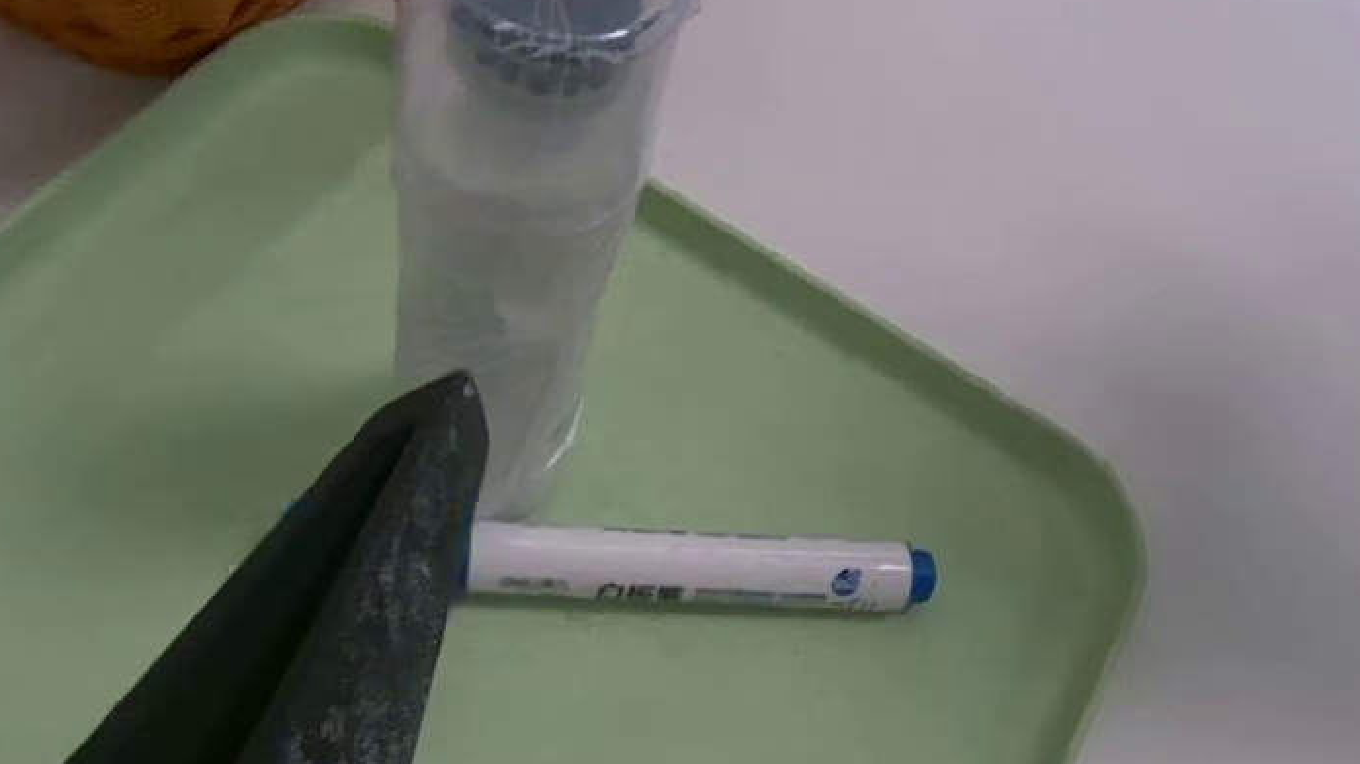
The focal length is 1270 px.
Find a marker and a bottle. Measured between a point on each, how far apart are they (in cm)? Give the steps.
Marker: at (596, 565), depth ≈ 27.3 cm
Bottle: at (546, 2), depth ≈ 16.3 cm
Gap across the image ≈ 8.3 cm
Depth gap = 27.3 - 16.3 = 11.0 cm
Total distance = sqrt(gap across the image^2 + depth gap^2) = sqrt(8.3^2 + 11.0^2) = 13.8 cm
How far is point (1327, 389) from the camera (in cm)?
38.2
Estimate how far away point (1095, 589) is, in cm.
32.4
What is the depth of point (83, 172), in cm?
28.4
